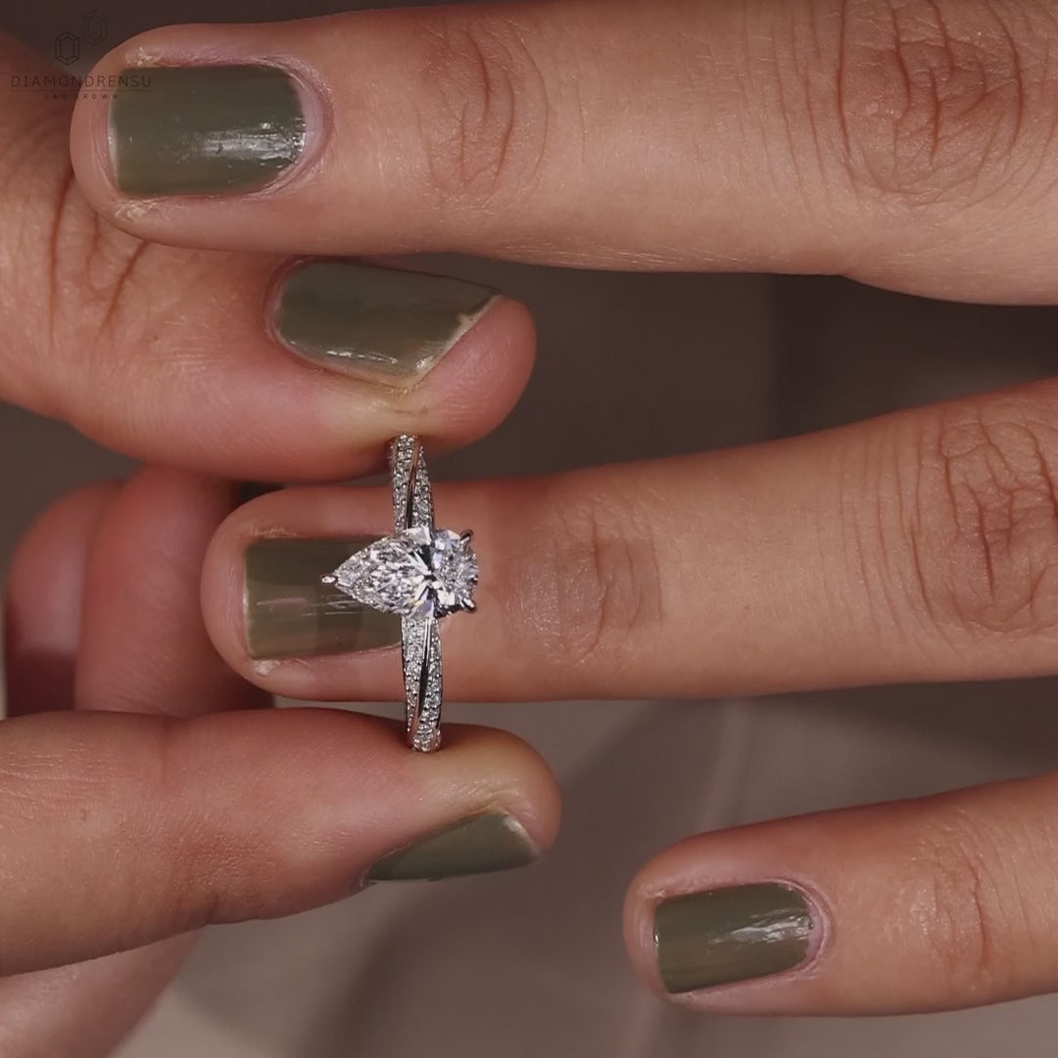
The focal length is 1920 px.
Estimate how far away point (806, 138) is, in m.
0.13
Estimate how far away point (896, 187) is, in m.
0.13
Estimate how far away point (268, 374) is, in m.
0.12
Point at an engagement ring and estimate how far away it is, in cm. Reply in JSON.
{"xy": [415, 583], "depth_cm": 11.7}
